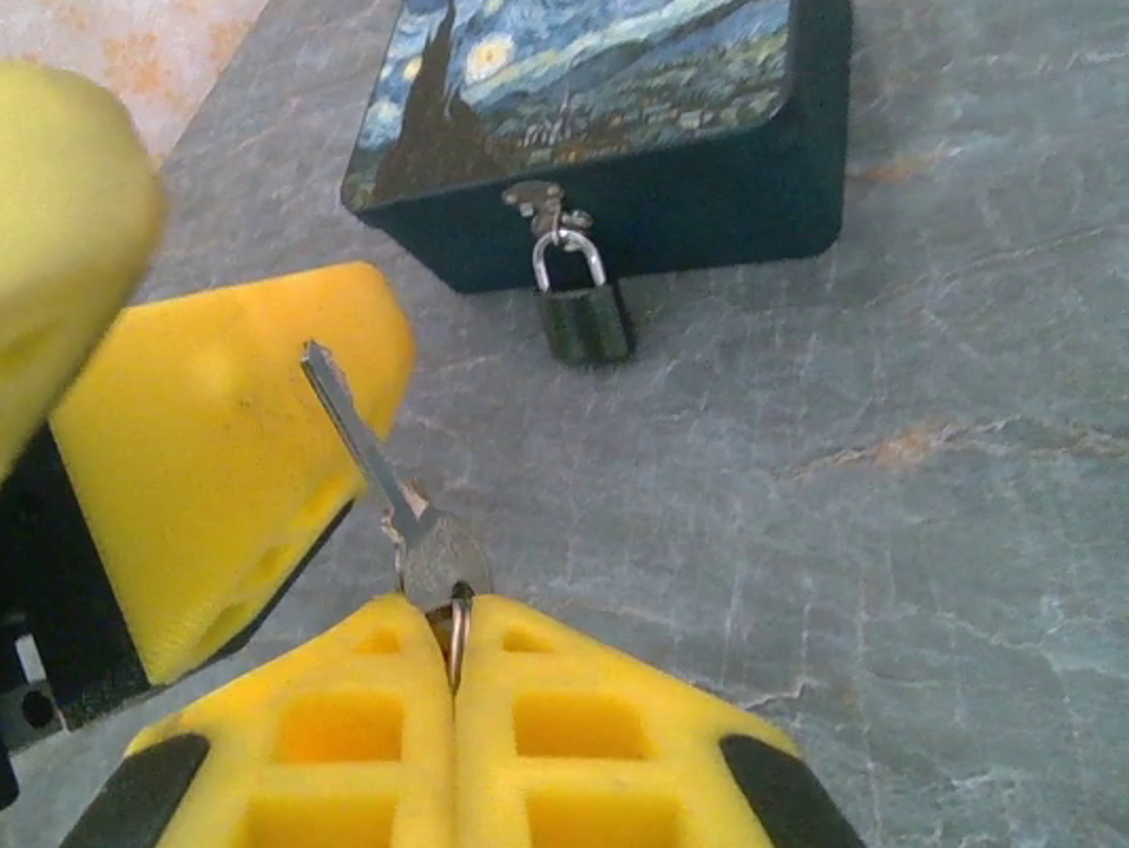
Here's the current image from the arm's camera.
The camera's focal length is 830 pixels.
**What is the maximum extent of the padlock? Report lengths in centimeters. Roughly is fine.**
I'd put the padlock at 5 centimeters.

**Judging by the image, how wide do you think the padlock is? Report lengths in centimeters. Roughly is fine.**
Just about 3 centimeters.

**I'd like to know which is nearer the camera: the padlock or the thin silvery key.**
I'd say the thin silvery key.

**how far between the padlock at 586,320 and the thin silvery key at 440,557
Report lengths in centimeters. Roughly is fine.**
Around 20 centimeters, point to point.

